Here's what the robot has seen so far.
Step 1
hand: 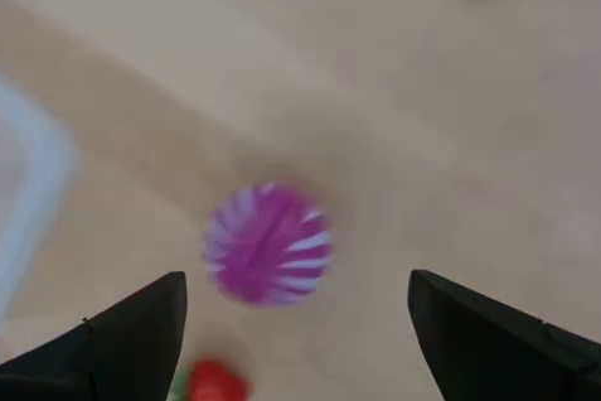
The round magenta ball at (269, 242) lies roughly 2 inches from the fingertips.
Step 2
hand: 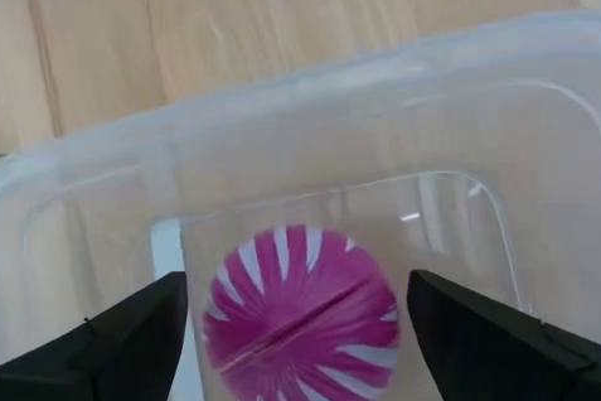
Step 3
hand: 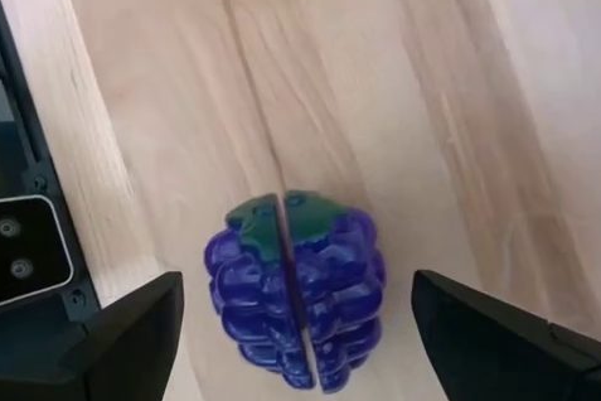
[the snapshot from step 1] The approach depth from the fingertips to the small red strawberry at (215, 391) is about 2 inches.
